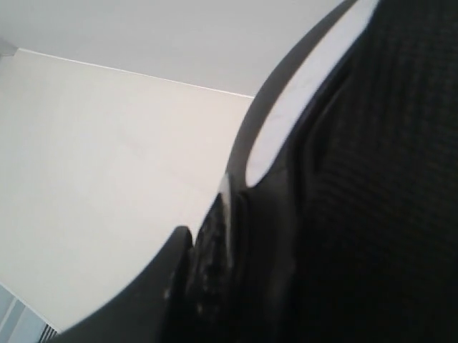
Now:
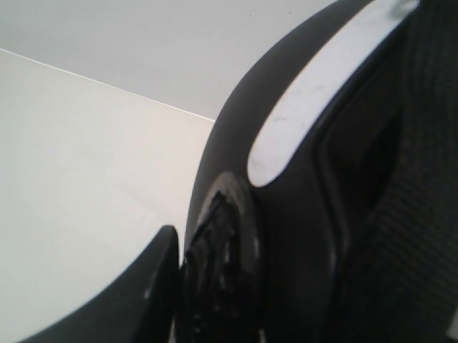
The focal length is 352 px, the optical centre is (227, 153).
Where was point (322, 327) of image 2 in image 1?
on the gripper
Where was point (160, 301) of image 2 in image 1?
on the gripper
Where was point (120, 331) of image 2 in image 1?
on the gripper
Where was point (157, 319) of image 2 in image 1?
on the gripper
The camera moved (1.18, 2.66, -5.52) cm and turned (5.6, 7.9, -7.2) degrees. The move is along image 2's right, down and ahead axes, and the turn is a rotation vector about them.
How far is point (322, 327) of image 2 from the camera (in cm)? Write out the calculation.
Match in image 1: it moves with the camera, so can't triangulate
Depth ≈ 5.7 cm
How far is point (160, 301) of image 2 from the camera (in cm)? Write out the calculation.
Match in image 1: it moves with the camera, so can't triangulate
Depth ≈ 7.1 cm
